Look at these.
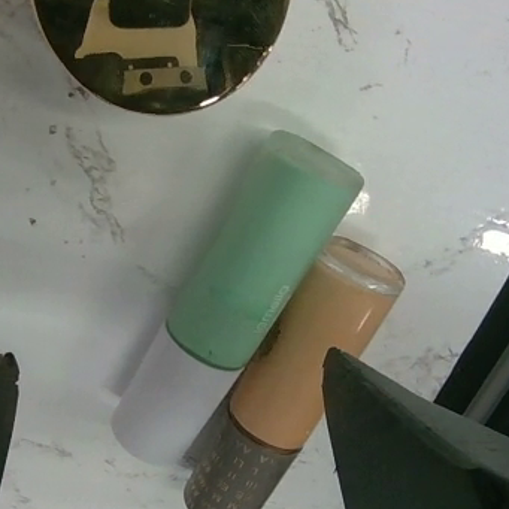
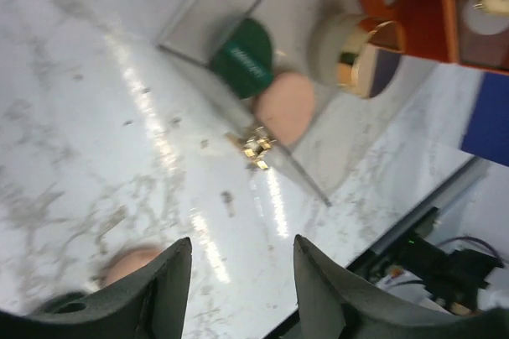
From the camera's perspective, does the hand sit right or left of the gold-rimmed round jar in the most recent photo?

left

